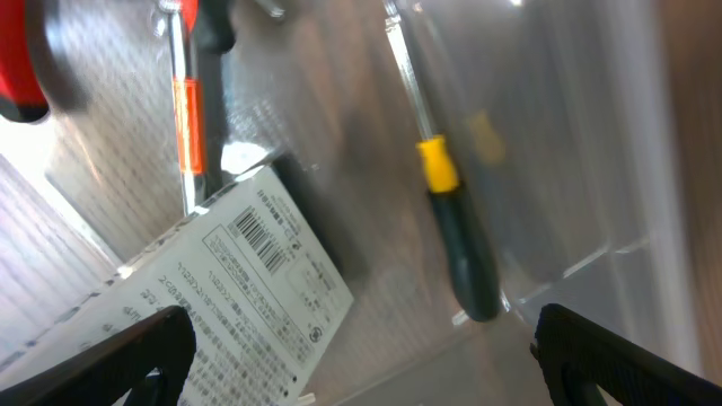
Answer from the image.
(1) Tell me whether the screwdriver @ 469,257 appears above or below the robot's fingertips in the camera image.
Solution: above
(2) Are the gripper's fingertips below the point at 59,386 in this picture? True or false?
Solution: false
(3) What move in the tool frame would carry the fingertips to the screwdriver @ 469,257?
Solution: right 5.8 centimetres, down 3.5 centimetres, forward 9.0 centimetres
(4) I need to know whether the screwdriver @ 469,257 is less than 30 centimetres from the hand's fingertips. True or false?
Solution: true
